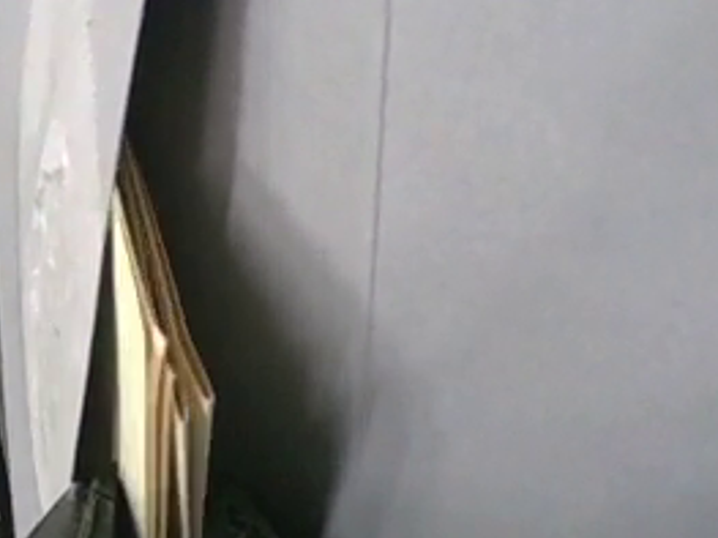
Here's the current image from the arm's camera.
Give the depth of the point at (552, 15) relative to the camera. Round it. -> 9 cm
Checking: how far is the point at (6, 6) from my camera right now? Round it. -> 16 cm
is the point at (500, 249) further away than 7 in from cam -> No
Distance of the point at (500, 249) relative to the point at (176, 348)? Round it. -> 4 cm
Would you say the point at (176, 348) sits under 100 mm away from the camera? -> No
